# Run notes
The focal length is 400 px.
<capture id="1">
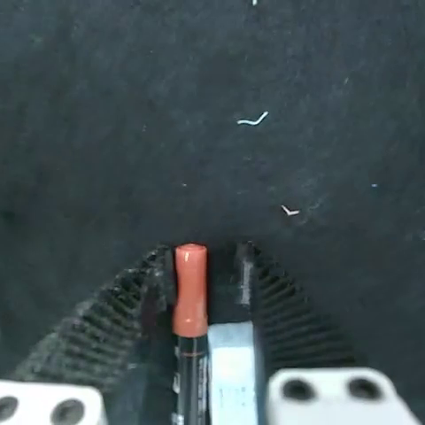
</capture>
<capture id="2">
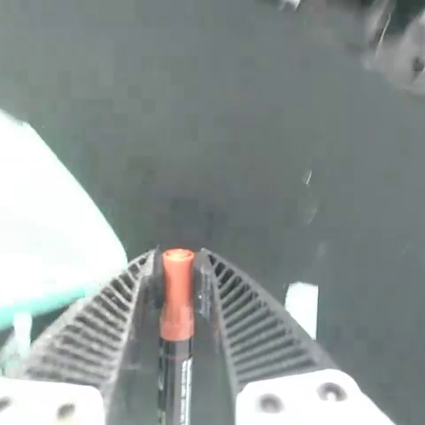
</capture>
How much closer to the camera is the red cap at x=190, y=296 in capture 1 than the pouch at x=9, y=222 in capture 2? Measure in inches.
5.9 inches

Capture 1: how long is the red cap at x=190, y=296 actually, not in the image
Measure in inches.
~1.1 inches

